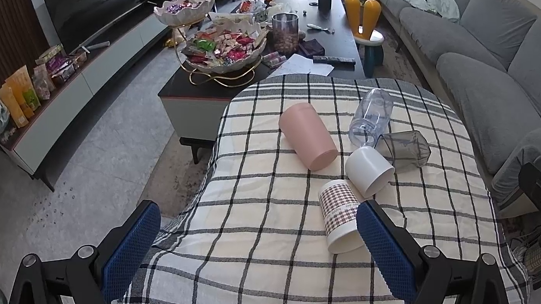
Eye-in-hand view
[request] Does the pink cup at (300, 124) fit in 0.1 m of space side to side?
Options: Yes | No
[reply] Yes
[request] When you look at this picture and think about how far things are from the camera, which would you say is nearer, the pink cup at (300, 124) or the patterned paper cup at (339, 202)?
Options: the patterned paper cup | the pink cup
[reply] the patterned paper cup
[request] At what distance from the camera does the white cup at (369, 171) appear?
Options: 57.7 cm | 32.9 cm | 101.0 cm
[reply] 32.9 cm
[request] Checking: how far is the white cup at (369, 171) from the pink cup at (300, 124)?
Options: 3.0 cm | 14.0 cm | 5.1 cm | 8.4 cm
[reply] 14.0 cm
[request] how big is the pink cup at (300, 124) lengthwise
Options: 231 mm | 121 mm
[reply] 121 mm
